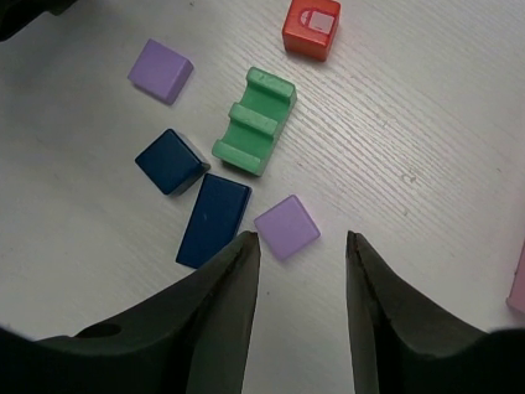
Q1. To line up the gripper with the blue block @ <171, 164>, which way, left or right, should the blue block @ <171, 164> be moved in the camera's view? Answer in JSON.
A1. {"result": "right"}

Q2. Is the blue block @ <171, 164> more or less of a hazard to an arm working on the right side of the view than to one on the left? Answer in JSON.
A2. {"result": "less"}

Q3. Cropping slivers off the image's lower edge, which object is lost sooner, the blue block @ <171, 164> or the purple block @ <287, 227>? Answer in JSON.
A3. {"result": "the purple block"}

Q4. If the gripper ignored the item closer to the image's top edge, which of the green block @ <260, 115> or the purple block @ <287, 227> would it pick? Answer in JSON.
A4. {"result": "the purple block"}

